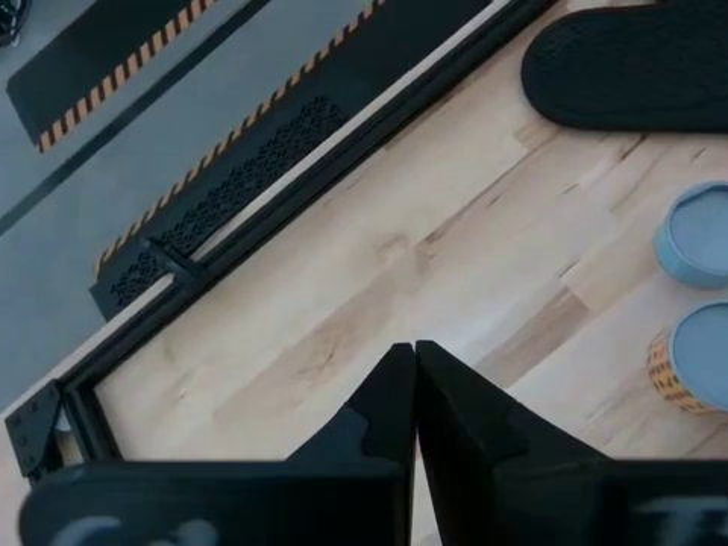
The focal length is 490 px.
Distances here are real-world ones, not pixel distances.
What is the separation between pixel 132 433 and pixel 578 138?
45.4 cm

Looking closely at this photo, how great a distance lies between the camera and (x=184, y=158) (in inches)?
68.75

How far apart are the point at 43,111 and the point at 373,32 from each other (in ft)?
4.82

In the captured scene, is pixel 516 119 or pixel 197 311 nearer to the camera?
pixel 516 119

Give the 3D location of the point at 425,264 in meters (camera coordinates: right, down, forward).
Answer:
(0.050, -0.007, 0.400)

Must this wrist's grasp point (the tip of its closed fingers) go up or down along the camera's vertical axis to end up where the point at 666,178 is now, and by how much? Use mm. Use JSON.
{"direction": "up", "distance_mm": 91}

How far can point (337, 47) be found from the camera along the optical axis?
5.407 ft

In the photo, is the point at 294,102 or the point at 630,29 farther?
the point at 294,102

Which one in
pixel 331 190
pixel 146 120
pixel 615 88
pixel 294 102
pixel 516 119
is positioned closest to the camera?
pixel 615 88

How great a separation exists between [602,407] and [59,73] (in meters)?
2.49

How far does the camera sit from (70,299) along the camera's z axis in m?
1.71

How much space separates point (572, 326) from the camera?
0.35 metres

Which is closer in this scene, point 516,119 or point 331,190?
point 516,119

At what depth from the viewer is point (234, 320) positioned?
43.6cm

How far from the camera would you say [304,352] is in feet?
1.34

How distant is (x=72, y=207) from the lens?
1.85m

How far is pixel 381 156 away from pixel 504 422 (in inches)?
15.58

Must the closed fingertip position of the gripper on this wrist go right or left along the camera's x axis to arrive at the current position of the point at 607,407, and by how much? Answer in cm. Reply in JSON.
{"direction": "right", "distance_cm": 15.5}

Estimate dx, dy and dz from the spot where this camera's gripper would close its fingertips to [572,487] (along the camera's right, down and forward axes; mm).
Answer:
(7, -3, -70)

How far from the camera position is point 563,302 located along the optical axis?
1.179ft

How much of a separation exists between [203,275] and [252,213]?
71 mm

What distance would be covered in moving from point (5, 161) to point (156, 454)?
86.48 inches

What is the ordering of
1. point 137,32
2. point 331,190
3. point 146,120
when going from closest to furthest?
1. point 331,190
2. point 146,120
3. point 137,32

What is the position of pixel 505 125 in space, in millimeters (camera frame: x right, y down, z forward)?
(120, -125, 416)

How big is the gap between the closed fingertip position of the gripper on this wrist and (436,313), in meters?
0.28

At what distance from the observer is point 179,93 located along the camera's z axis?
72.94 inches

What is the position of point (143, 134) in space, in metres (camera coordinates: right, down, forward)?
(-0.832, -0.522, 1.848)
